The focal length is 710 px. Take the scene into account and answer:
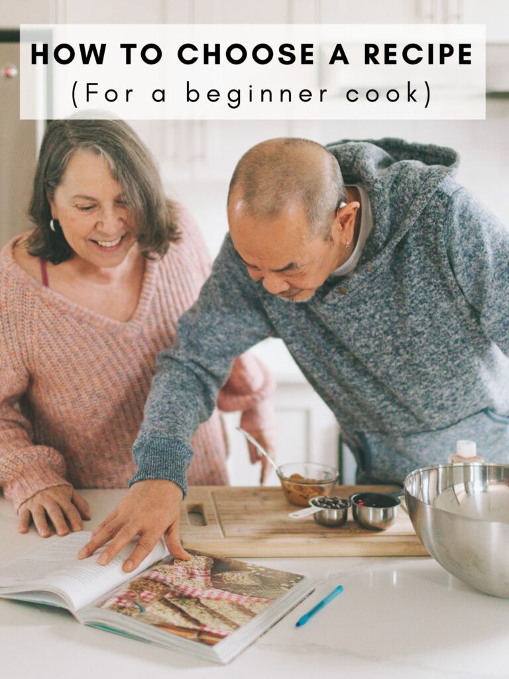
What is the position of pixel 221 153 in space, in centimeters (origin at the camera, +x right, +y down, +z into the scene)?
(-13, -76, 292)

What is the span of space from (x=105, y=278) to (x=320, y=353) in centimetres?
48

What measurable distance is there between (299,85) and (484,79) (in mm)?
722

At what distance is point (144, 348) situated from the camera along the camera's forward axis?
148 centimetres

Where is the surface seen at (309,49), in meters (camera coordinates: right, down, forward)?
(0.22, -1.15, 2.84)

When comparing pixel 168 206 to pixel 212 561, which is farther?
pixel 168 206

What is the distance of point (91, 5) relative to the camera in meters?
2.77

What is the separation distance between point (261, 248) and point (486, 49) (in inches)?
82.2

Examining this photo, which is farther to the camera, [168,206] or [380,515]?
[168,206]

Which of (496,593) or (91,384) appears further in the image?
(91,384)

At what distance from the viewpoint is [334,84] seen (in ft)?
9.20

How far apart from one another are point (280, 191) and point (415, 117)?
2062mm

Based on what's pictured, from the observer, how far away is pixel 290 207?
111cm

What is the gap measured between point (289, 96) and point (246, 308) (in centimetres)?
176

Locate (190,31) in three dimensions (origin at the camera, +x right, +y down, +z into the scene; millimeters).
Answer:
(-252, -1214, 2816)

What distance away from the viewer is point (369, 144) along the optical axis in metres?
1.34

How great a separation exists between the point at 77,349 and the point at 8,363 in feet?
0.44

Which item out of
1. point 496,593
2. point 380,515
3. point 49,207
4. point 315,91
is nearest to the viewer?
point 496,593

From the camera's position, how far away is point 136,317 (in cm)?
148

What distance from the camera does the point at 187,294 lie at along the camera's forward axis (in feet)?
5.19

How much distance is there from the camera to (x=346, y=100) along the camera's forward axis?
2867mm

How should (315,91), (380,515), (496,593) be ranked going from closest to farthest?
(496,593), (380,515), (315,91)

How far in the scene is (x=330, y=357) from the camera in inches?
53.3
